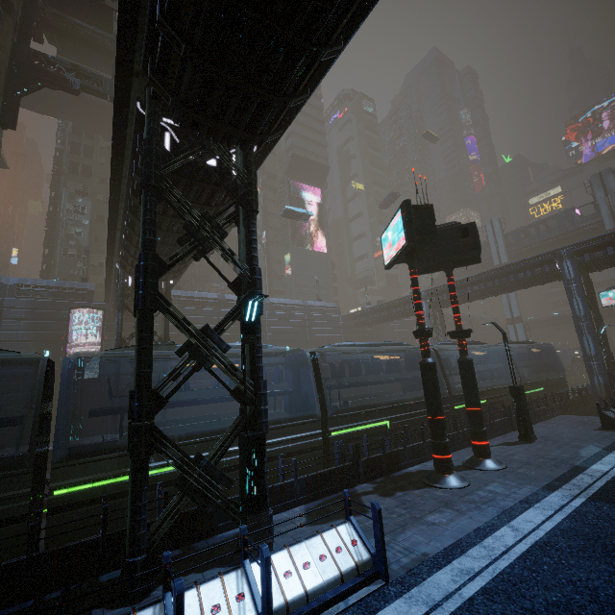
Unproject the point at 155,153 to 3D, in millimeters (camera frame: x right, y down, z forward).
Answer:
(-3697, -3744, 7465)

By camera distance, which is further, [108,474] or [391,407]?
[391,407]

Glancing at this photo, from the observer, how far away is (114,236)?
1720 cm

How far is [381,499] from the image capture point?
9.10 metres

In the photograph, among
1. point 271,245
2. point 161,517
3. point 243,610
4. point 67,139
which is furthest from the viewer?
point 271,245

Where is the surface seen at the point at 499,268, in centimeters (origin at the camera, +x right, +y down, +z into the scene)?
(1796, -365, 2881)

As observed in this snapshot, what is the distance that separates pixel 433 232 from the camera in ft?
34.8

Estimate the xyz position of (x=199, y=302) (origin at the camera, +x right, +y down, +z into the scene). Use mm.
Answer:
(-12371, -605, 35188)

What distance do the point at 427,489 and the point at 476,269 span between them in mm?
55250

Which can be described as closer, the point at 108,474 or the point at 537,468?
the point at 108,474

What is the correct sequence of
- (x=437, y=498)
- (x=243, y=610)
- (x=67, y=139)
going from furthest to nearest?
(x=67, y=139) → (x=437, y=498) → (x=243, y=610)

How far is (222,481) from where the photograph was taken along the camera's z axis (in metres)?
6.77

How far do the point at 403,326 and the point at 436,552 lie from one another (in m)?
48.3

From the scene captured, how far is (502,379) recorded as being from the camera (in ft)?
66.0

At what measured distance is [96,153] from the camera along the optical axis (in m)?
43.8

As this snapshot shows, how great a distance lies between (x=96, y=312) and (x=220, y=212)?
27.3 m

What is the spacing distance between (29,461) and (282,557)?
6382 mm

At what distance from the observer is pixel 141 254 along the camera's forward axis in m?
6.86

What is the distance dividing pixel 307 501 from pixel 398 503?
265cm

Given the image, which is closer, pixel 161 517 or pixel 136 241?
pixel 161 517

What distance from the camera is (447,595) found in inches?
201

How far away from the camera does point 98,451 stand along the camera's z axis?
995cm

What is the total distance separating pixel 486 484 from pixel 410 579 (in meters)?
5.50
